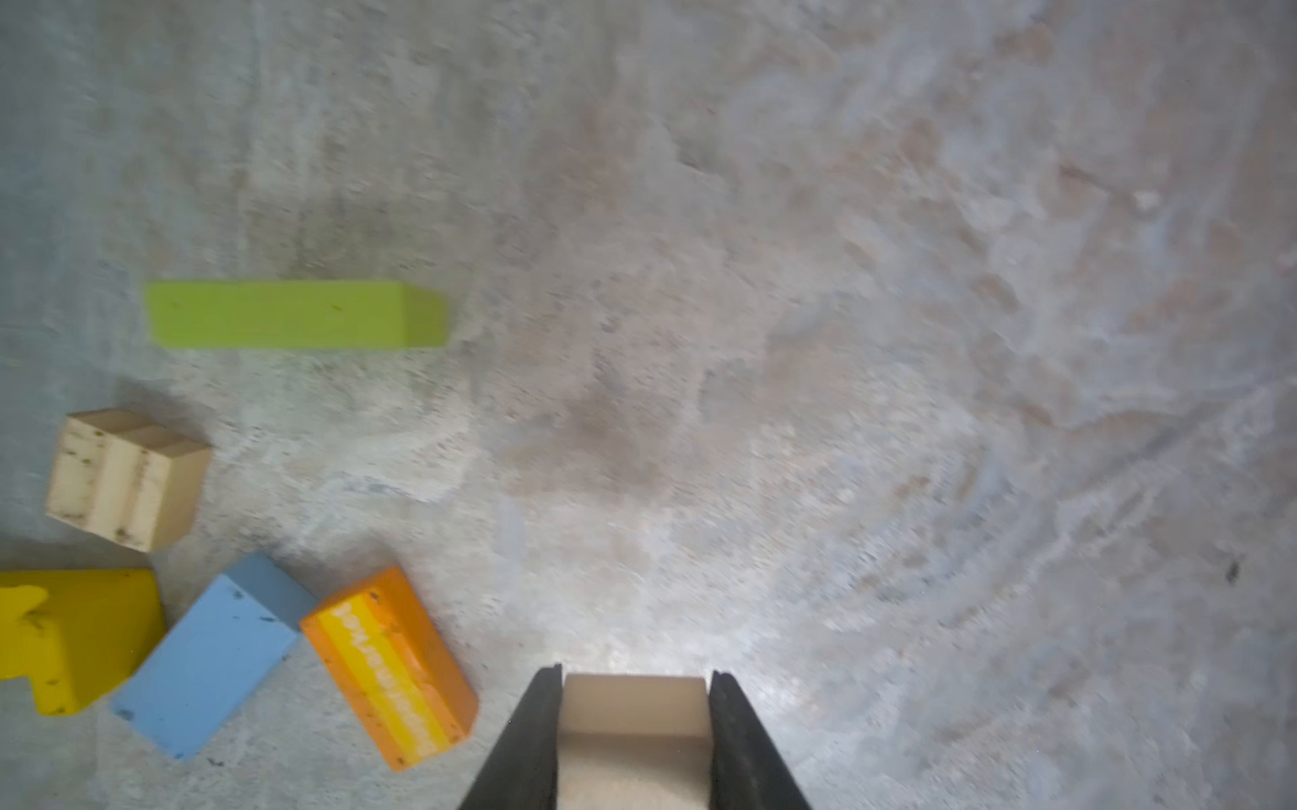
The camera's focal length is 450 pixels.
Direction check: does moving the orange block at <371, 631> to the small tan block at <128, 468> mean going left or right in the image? left
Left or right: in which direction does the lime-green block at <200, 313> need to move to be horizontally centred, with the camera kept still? right
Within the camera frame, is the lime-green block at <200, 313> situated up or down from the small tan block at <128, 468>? up
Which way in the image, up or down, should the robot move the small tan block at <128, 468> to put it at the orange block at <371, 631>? down
